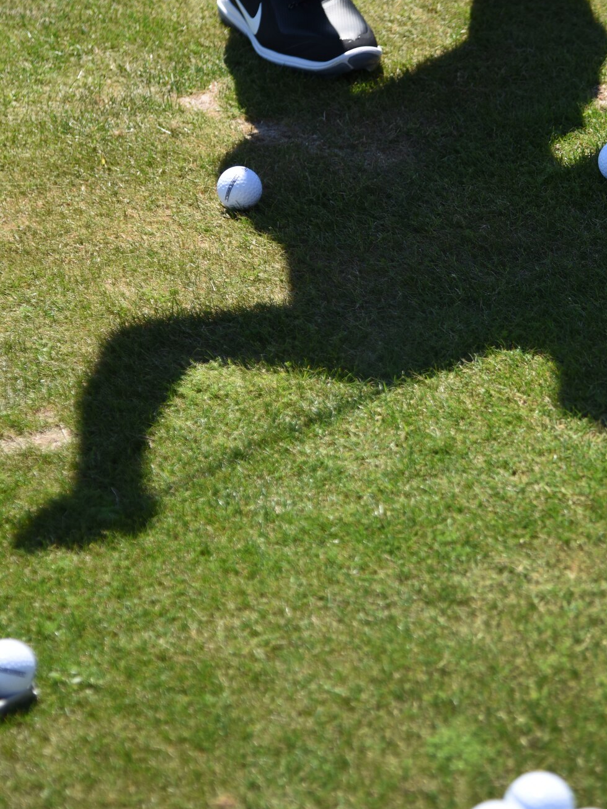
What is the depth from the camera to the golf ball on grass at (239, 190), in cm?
589.6
